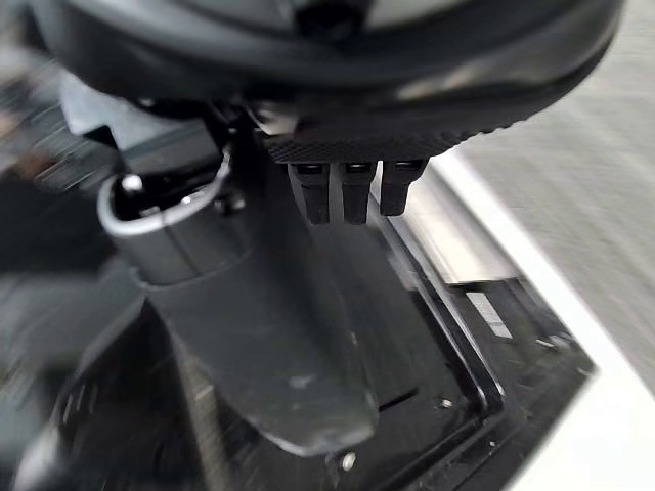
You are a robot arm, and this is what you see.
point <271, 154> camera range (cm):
7.7
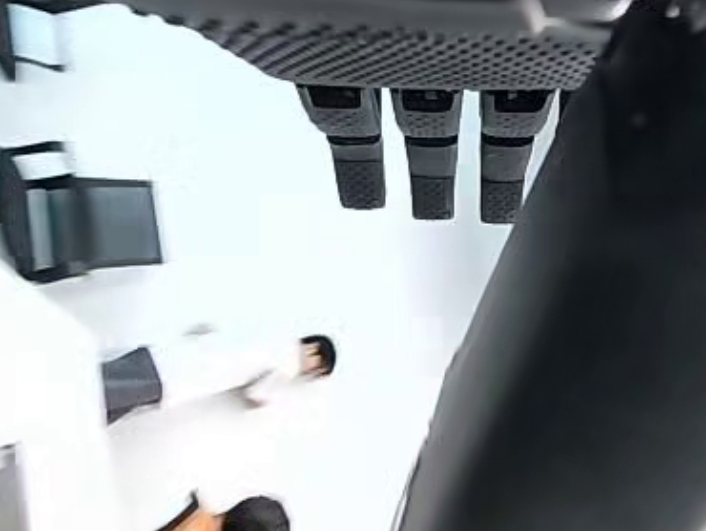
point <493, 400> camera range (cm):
6.2
